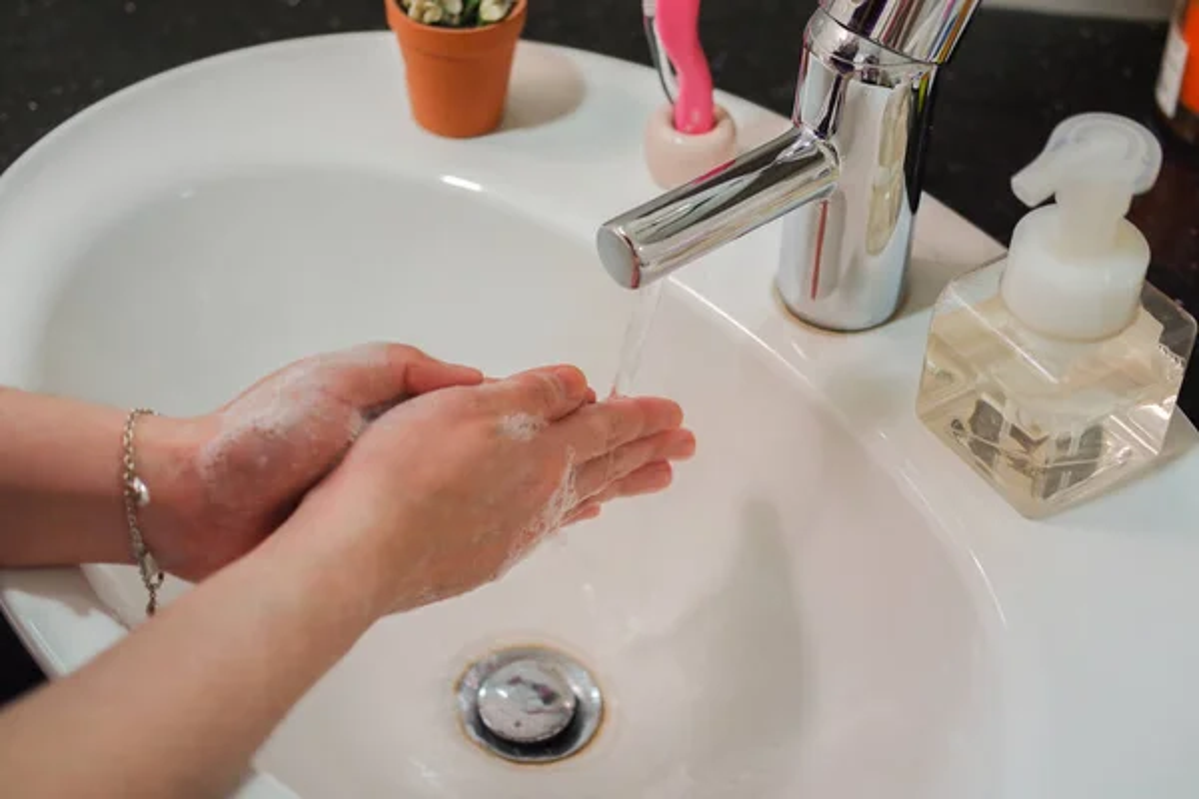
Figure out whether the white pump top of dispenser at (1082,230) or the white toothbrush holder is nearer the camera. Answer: white pump top of dispenser
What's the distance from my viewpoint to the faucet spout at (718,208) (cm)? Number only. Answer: 75.2
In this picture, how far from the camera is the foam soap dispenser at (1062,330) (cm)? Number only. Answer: 74.8
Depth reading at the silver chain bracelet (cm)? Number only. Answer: 77.1
